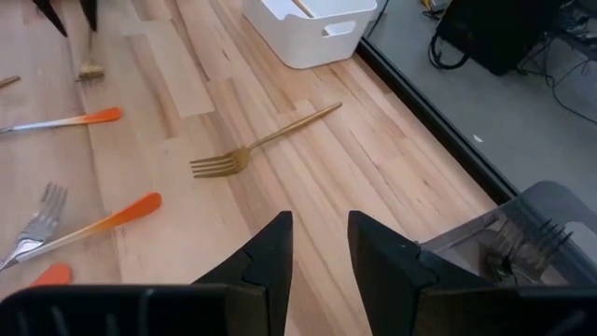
If the camera had to face the slim metal utensil at (147, 203) squarely, which way would it rotate, left or right?
left
Which word, left or right, makes 'the gold fork at (220, 166) is not to the ___ of the gripper' false from the camera's view?
left
